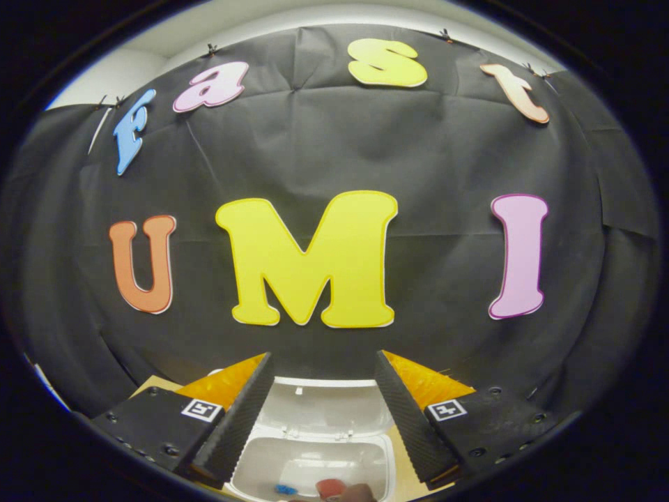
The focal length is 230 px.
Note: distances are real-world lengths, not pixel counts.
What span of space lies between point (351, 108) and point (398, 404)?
50.6 cm

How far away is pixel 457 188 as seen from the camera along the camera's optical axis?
371mm

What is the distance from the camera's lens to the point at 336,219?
0.394 m

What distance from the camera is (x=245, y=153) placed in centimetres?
39.2

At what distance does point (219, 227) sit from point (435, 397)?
0.456 m

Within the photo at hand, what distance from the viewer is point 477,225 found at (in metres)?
0.370

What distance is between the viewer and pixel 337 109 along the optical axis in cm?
37.0

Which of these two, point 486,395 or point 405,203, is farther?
point 405,203

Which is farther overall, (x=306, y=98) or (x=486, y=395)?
(x=306, y=98)

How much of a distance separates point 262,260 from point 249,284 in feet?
0.212

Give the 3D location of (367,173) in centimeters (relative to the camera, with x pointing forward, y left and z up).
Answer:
(38.5, -6.1, 16.0)

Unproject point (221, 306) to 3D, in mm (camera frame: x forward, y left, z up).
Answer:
(428, 244, -135)

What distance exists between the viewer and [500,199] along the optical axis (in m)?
0.344

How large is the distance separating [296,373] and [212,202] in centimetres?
46.7

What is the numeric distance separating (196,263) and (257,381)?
414 mm

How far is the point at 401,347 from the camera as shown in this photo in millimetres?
412

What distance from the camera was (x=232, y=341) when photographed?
0.436m

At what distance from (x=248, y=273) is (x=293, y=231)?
13.1 cm

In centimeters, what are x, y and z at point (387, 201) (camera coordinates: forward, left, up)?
(38.6, -9.5, 10.0)

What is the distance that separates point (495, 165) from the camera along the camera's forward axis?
0.343 meters

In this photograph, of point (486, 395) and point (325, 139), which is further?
point (325, 139)
